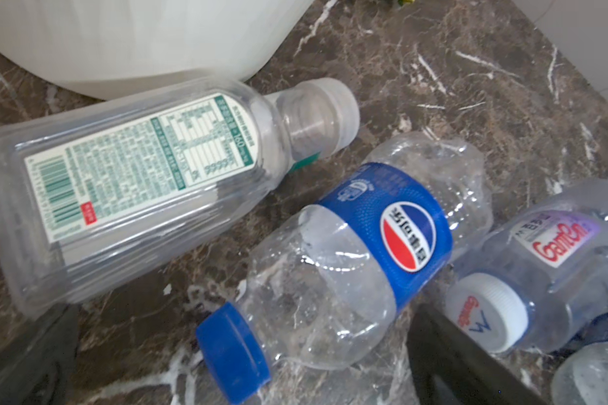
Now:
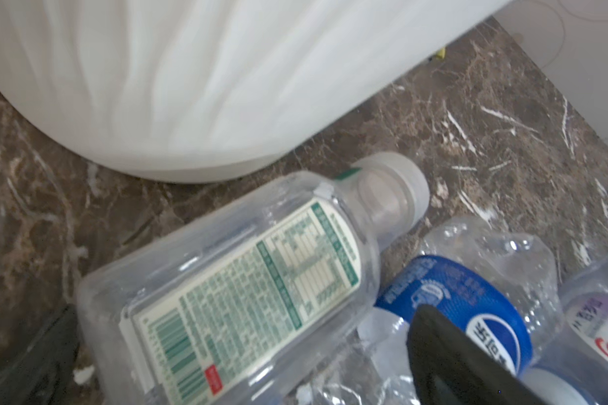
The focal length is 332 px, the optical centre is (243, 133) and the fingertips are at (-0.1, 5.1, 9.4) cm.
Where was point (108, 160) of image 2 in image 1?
[61, 77]
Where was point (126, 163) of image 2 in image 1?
[73, 75]
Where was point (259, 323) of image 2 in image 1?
[141, 178]
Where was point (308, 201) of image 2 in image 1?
[212, 94]
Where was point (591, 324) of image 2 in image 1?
[533, 232]
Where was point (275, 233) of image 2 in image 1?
[172, 113]
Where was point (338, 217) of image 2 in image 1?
[241, 110]
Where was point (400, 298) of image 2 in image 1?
[330, 195]
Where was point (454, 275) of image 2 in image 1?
[382, 173]
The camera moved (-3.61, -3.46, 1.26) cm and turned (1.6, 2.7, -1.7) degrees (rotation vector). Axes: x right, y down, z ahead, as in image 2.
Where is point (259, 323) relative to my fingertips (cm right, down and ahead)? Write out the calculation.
Same point in image 1: (141, 178)
Lens distortion: small
Without the rotation = (141, 178) rotated by (-1.6, -2.7, 1.7) degrees = (122, 185)
Shift in y = 185 − 323 = -138 px
Pixels from centre = 185 − 133 = 52 px
Depth = (focal length × move down − pixels from centre × move ahead) / shift = (332 × (-3.46) − 52 × 1.26) / (-138) = (-1148.72 − 65.52) / (-138) = -1214.24 / (-138) = 8.8 cm
Right of the camera ≈ 0.4 cm
Down from the camera ≈ 4.8 cm
Offset = (right, down, depth) − fingertips = (0.4, 4.8, 8.8) − (-0.1, 5.1, 9.4) = (0.5, -0.3, -0.6) cm
Between the fingers? yes
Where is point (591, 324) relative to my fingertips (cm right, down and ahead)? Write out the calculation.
Same point in image 1: (533, 232)
Lens distortion: small
Without the rotation = (533, 232) rotated by (-1.6, -2.7, 1.7) degrees = (506, 246)
Shift in x = 506 − 591 = -85 px
Pixels from centre = 506 − 243 = 263 px
Depth = (focal length × move right − pixels from centre × move ahead) / shift = (332 × (-3.61) − 263 × 1.26) / (-85) = (-1198.52 − 331.38) / (-85) = -1529.9 / (-85) = 18.0 cm
Right of the camera ≈ 19.0 cm
Down from the camera ≈ 9.7 cm
Offset = (right, down, depth) − fingertips = (19.0, 9.7, 18.0) − (-0.1, 5.1, 9.4) = (19.1, 4.6, 8.6) cm
Between the fingers? no
